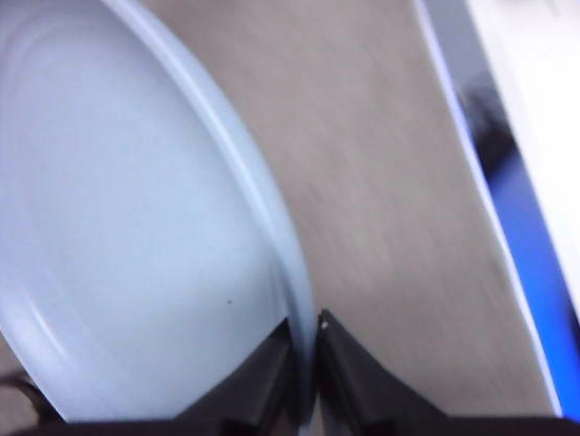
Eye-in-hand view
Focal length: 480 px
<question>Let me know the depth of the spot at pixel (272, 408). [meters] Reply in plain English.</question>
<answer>Approximately 0.083 m.</answer>
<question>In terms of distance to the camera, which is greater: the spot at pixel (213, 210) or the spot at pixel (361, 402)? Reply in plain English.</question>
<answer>The spot at pixel (213, 210) is more distant.</answer>
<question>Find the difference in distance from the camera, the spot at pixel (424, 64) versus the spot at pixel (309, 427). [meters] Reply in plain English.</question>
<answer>The gap is 0.273 m.</answer>
